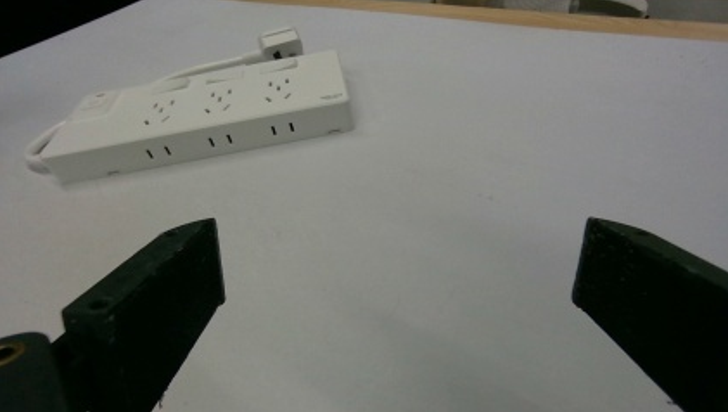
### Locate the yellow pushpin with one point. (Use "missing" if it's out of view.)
missing

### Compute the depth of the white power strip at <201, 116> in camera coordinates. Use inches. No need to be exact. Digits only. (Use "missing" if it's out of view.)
10

